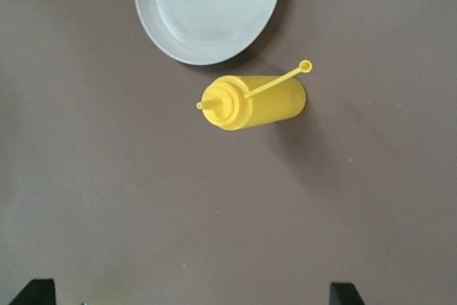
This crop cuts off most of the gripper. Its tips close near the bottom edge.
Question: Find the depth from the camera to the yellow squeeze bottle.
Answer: 15.2 in.

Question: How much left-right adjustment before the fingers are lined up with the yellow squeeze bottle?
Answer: Right by 0.8 in.

